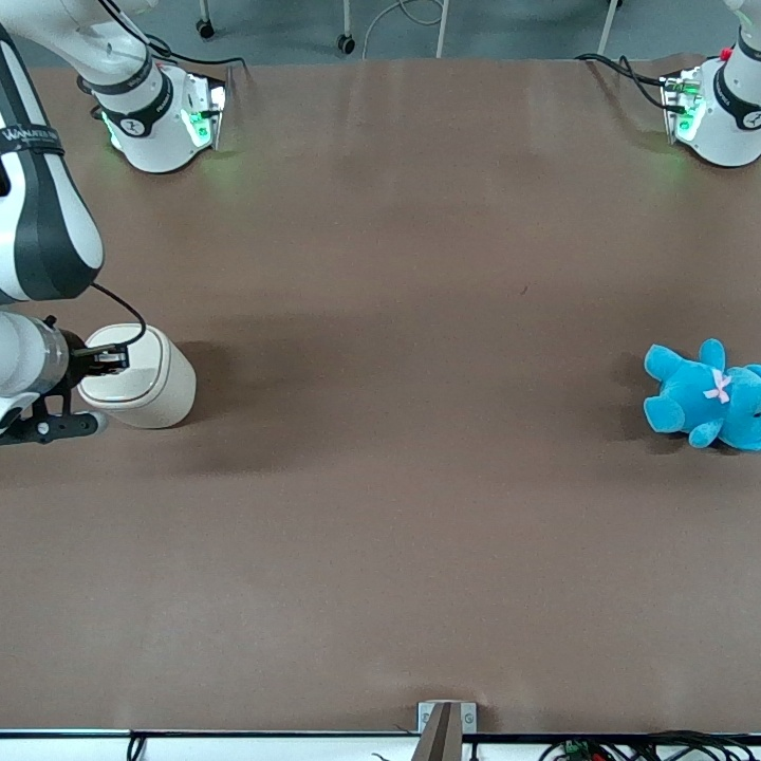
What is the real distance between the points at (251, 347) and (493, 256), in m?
0.444
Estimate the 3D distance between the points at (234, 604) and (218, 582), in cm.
4.0
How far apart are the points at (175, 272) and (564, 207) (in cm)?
69.7
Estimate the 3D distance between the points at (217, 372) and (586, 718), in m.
0.768
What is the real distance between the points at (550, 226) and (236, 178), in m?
0.582
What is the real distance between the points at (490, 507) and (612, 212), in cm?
58.0
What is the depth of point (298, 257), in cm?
122.7
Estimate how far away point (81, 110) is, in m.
1.340
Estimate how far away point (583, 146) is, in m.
1.296
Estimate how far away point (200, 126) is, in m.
1.294
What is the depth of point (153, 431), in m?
1.121
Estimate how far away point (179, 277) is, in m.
1.217
